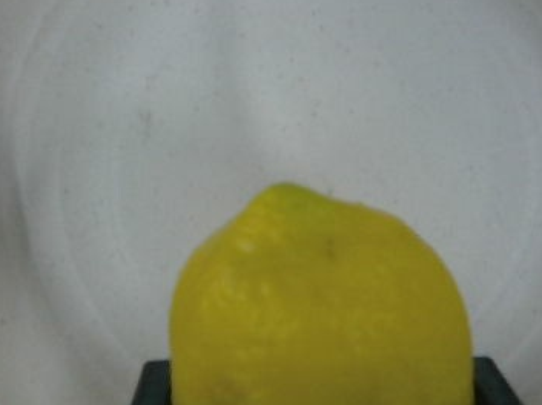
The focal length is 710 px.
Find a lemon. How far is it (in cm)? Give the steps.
Pixel: (320, 341)
Opposite edges: (171, 345), (470, 345)
Size in the image = 470 - 171 = 299 px
Real size ≈ 5.8 cm
Distance from the camera = focal length · real size / size in the image = 710 · 5.8 / 299 = 13.8 cm
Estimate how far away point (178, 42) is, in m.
0.187
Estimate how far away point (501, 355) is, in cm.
20.1
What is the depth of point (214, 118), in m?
0.190
